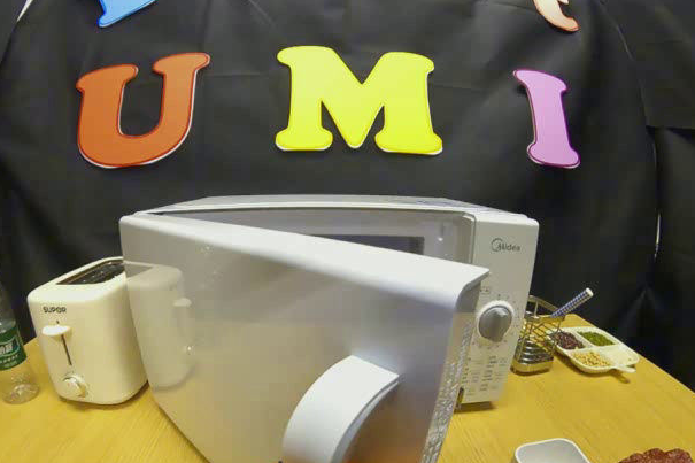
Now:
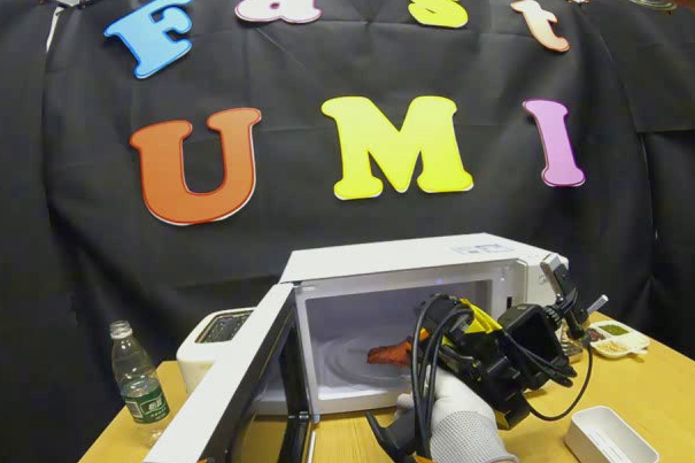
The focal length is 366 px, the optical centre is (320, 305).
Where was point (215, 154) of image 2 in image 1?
[155, 97]
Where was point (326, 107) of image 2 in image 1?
[283, 54]
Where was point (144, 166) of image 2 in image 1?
[83, 108]
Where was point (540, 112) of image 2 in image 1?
[533, 83]
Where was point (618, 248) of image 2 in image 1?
[612, 249]
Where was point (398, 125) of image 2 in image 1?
[361, 78]
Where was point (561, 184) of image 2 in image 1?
[549, 163]
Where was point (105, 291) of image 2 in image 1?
[30, 234]
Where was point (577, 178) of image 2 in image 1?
[569, 160]
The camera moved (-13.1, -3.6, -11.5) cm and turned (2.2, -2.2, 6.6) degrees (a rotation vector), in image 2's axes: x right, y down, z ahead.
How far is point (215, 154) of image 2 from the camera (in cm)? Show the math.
In image 1: (155, 97)
Lens distortion: too large to triangulate
Estimated depth ≈ 72.2 cm
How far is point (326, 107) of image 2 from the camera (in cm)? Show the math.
In image 1: (283, 54)
Lens distortion: too large to triangulate
Estimated depth ≈ 72.4 cm
